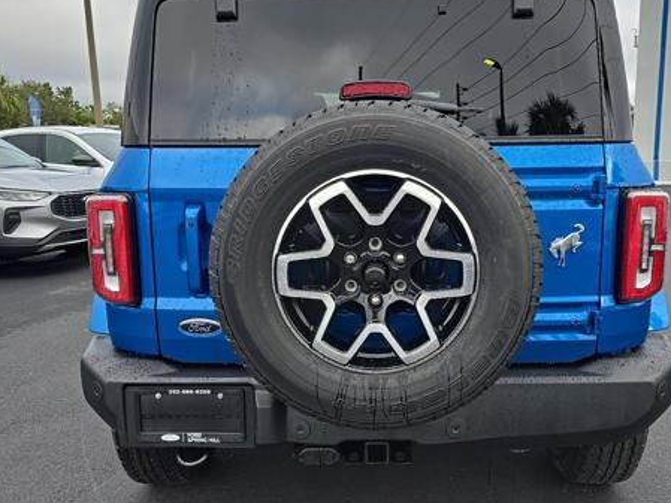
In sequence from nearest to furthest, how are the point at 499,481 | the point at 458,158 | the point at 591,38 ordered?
1. the point at 458,158
2. the point at 591,38
3. the point at 499,481

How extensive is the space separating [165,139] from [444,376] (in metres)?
1.24

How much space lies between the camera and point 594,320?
2216mm

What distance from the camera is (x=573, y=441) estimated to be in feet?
7.08

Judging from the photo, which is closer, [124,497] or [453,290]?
[453,290]

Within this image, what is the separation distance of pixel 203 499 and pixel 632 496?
190 centimetres

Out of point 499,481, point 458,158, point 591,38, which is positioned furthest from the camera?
point 499,481

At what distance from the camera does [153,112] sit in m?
2.36

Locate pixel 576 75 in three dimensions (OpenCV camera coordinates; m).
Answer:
(0.84, -0.61, 2.27)

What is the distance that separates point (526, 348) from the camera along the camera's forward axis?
2.23 metres

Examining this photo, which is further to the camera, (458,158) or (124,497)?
(124,497)

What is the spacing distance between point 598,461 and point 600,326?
33.4 inches

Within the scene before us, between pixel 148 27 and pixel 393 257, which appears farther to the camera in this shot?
pixel 148 27

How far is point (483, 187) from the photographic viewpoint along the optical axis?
187cm

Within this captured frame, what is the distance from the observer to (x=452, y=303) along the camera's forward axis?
2.01 m

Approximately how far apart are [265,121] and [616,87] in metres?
1.22

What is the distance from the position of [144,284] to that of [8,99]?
42789 mm

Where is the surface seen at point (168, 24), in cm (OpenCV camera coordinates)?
(-58, -79, 237)

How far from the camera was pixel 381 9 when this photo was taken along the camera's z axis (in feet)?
7.64

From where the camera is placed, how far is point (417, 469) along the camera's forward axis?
314 centimetres

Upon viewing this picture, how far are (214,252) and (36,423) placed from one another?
2.51 meters

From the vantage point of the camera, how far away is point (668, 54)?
771 inches

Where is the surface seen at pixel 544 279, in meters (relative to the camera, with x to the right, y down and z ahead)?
(0.71, 0.10, 2.21)
